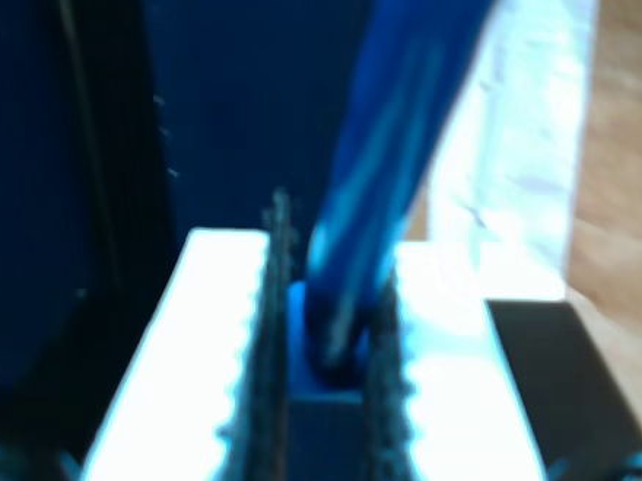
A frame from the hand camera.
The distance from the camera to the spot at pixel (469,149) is 11 inches.
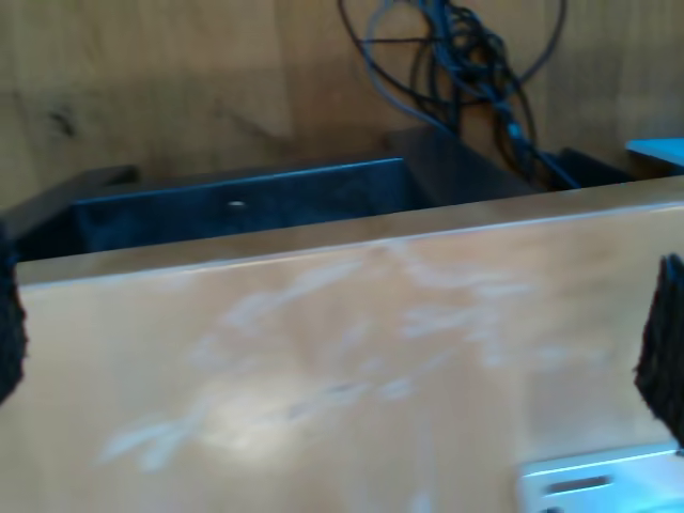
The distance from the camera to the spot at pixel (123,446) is 11 inches.
